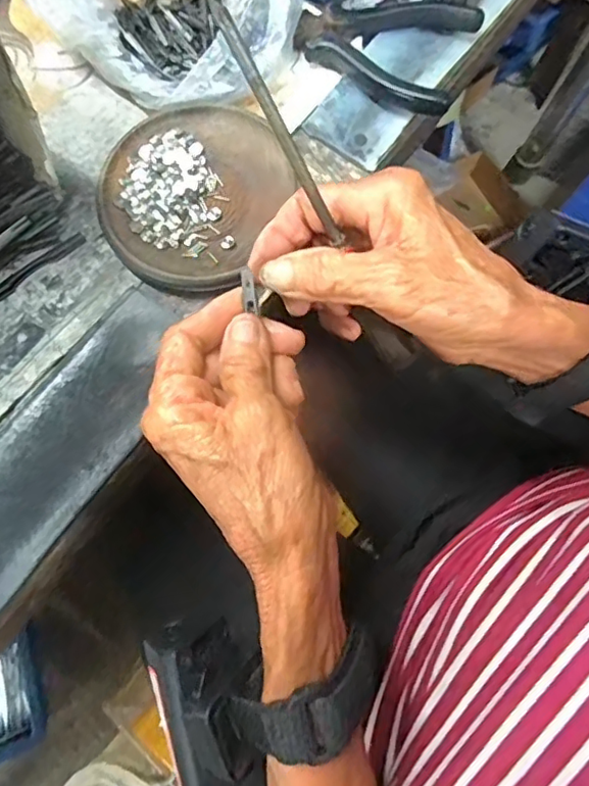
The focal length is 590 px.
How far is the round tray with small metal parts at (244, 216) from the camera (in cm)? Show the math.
Edges: (97, 190), (297, 188)
Real size ≈ 11.4 cm
Size in the image = sqrt((297 - 97)^2 + (190 - 188)^2) = 200 px
Depth = focal length * real size / size in the image = 590 * 11.4 / 200 = 33.6 cm
